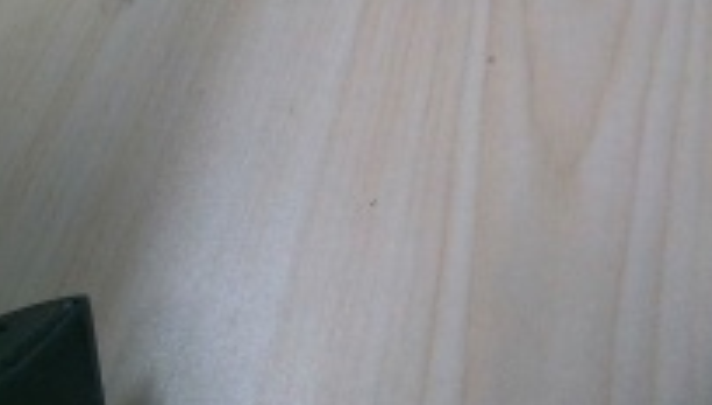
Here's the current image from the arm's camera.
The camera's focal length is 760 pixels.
### Could you check if the spot at (312, 336) is closer to the camera than 0.2 m? Return a boolean.
true

### Could you check if the spot at (396, 148) is closer to the camera than 0.3 m? Return a boolean.
true

### Could you check if the spot at (431, 389) is closer to the camera than 0.2 m? Return a boolean.
true

